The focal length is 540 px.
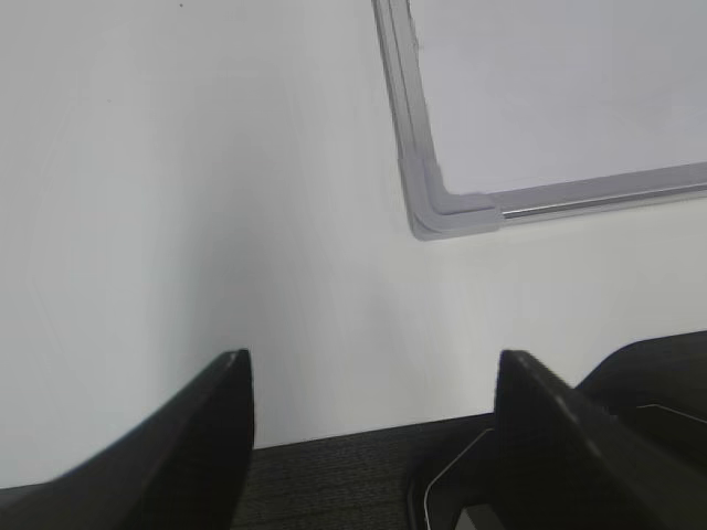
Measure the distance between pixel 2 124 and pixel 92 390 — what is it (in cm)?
17.4

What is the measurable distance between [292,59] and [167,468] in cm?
30.2

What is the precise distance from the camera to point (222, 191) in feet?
1.052

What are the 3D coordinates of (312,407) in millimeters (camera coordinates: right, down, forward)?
(-22, 86, 291)

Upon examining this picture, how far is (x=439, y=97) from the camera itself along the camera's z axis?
32.3 cm

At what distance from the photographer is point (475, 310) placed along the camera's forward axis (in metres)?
0.299

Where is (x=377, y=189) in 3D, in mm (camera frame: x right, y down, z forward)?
(14, -34, 317)

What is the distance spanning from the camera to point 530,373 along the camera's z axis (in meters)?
0.103

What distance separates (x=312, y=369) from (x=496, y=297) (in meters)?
0.109

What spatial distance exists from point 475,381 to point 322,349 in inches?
3.31

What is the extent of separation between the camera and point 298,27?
0.343m

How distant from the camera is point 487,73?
1.066ft

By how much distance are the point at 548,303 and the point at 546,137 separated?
0.095 meters

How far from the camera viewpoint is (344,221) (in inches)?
12.34

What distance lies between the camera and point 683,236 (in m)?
0.304

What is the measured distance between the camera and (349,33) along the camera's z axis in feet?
1.117

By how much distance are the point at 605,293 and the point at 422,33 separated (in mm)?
186

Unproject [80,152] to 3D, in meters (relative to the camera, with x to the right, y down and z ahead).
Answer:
(-0.165, -0.057, 0.330)
